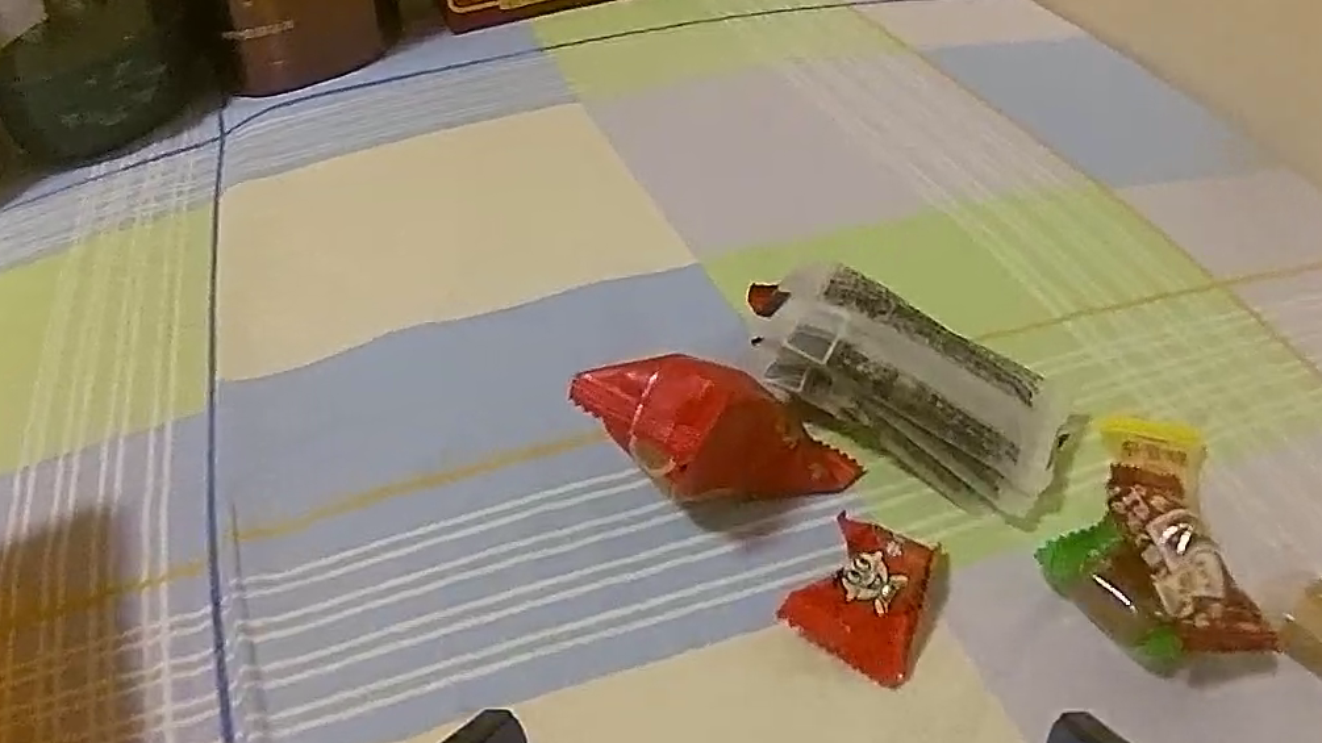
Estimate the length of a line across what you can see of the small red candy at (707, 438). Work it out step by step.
True size ≈ 3.4 cm
Edges: (666, 488), (756, 380)
Size in the image = √((756 − 666)² + (488 − 380)²) = 141 px
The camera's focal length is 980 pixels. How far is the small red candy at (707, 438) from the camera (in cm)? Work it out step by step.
Depth = focal length × true size / size in the image = 980 × 3.4 / 141 = 23.6 cm
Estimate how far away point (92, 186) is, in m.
0.379
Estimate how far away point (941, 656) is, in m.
0.226
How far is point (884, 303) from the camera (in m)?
0.261
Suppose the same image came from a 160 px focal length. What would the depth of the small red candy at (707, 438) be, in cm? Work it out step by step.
Depth = focal length × true size / size in the image = 160 × 3.4 / 141 = 3.9 cm
